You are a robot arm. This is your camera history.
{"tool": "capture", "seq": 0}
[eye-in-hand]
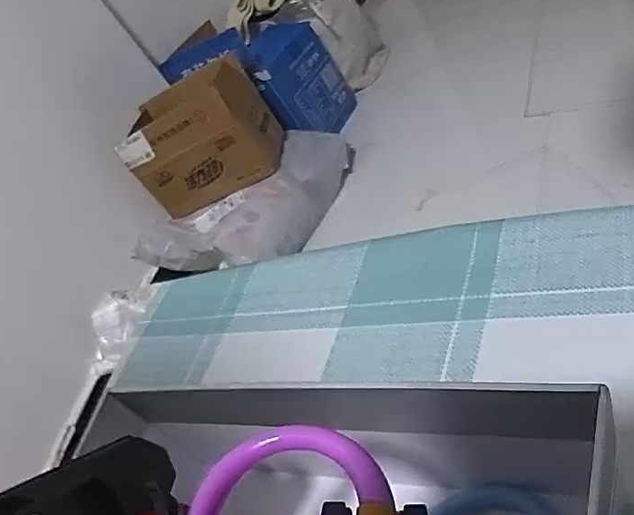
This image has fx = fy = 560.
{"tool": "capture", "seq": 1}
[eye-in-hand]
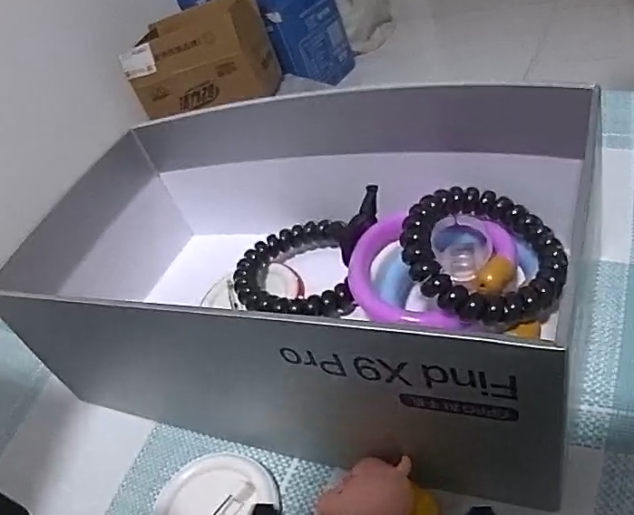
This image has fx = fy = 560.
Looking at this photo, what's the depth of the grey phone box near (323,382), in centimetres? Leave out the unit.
11.3
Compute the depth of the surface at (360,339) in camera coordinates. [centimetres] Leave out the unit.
9.7
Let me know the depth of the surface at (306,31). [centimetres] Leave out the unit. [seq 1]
125.9
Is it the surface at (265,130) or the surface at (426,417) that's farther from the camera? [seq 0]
surface at (265,130)
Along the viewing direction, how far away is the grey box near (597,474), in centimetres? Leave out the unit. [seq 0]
9.2
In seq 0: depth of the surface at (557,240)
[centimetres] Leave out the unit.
22.6
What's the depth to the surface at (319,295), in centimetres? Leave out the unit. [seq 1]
20.0
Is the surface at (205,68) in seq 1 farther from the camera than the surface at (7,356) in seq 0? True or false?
true
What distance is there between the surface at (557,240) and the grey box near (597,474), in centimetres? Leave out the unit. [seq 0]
15.2
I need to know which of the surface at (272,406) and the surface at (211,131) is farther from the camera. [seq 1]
surface at (211,131)
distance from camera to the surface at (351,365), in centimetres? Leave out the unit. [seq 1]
10.4
